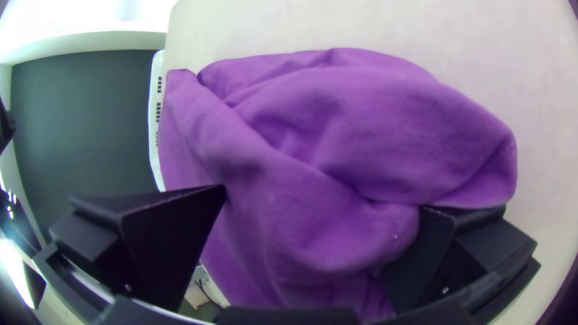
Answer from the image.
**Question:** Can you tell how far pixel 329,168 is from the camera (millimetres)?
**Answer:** Around 65 millimetres

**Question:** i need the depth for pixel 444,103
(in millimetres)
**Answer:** Around 50 millimetres

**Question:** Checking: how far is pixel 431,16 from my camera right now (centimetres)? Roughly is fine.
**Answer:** Around 7 centimetres

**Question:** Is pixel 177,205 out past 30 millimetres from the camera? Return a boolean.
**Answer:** True

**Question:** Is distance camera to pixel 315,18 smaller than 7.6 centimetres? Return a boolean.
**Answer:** False

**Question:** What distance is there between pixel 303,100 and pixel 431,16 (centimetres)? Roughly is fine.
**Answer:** Around 8 centimetres

